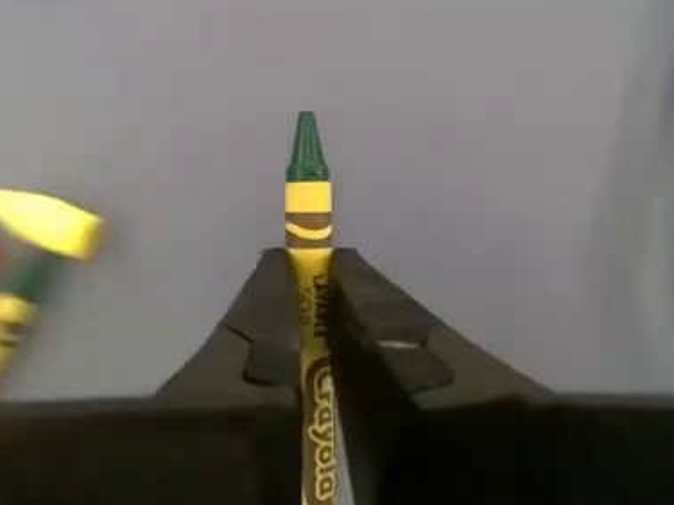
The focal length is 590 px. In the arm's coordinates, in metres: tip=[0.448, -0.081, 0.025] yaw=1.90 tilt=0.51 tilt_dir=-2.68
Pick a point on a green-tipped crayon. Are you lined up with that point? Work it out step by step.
Green-tipped crayon: pixel (305, 208)
Going straight down, the gripper lands at: (309, 284)
Error right in the image: about -0.001 m
Error up in the image: about 0.014 m
Image right, in the arm's axes = (cos(yaw), sin(yaw)) = (cos(1.90), sin(1.90)) = (-0.323, 0.946)
Image up, in the arm's axes = (-sin(yaw), cos(yaw)) = (-0.946, -0.323)
Move = error right * image right + error up * image up = -0.001 * (-0.323, 0.946) + 0.014 * (-0.946, -0.323) = (-0.013, -0.005) m
Goal = tip + move = (0.448, -0.081) + (-0.013, -0.005) = (0.435, -0.086) m
Length of the move = sqrt((-0.013)^2 + (-0.005)^2) = 0.014 m
Lined up (within 0.02 m)? 0.014 < 0.02, so yes
